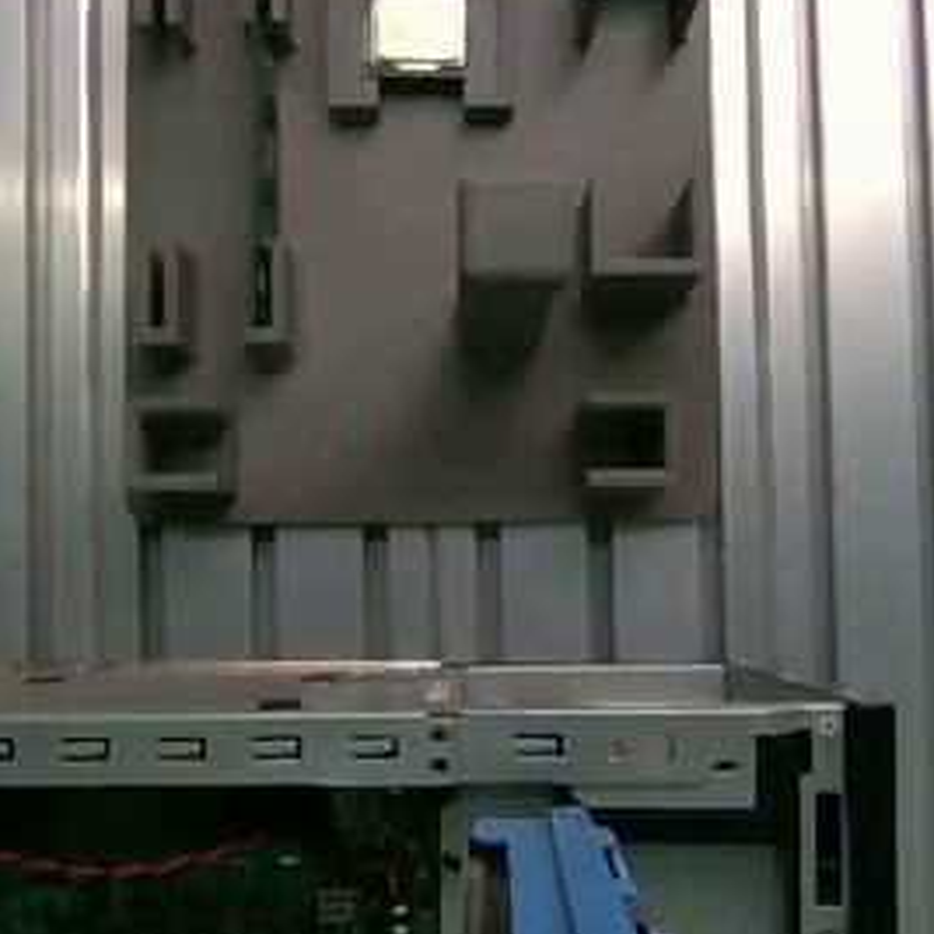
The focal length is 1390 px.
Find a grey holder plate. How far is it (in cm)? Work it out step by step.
Position in the image: (421, 267)
Opposite edges: (131, 215), (708, 215)
Size in the image = 708 - 131 = 577 px
Real size ≈ 20.0 cm
Depth = focal length * real size / size in the image = 1390 * 20.0 / 577 = 48.2 cm
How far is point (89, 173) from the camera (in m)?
0.493
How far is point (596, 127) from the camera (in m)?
0.490
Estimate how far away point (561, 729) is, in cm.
31.8
